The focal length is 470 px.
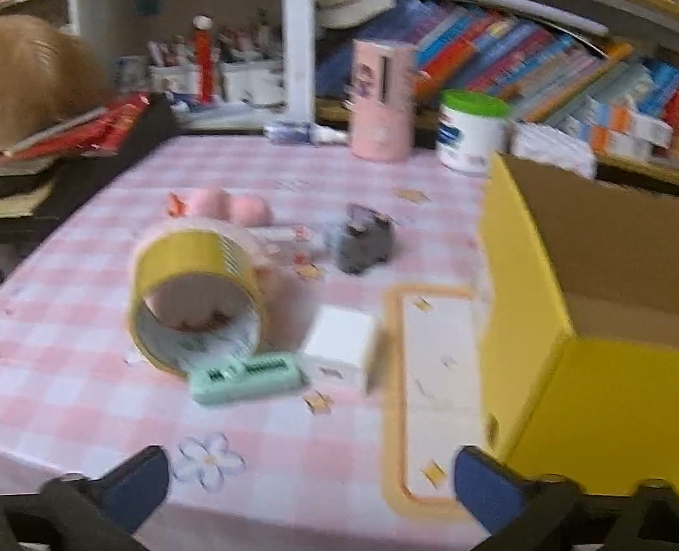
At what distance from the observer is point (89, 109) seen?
603 millimetres

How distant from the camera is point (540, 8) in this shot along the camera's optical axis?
0.598m

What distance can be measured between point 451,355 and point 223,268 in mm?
167

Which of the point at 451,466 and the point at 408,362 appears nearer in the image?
the point at 451,466

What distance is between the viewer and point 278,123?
0.660m

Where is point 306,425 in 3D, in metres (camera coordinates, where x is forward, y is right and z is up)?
(0.266, -0.019, -0.087)

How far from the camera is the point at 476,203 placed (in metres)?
0.534

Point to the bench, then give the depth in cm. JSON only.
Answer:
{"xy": [71, 361], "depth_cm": 29.7}

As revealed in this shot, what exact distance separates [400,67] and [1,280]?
1068 millimetres

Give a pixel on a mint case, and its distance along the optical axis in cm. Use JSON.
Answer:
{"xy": [246, 378], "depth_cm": 27.6}

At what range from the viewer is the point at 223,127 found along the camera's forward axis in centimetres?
75.6

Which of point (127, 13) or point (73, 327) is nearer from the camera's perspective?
point (73, 327)

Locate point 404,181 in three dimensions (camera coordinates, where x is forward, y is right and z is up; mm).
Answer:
(572, 80, 115)

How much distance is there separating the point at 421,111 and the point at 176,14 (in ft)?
1.854

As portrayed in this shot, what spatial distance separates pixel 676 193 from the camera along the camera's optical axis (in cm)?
67.3

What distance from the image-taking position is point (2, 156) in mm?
501

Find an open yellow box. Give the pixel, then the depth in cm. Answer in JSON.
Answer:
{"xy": [644, 387], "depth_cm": 17.4}

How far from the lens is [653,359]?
0.541ft

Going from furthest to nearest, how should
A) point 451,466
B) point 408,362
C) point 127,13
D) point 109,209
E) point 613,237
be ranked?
1. point 127,13
2. point 109,209
3. point 613,237
4. point 408,362
5. point 451,466

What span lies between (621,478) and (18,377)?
0.395 m

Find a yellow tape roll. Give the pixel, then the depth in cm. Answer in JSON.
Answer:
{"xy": [197, 304], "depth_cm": 31.3}

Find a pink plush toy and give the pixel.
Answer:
[230,210]
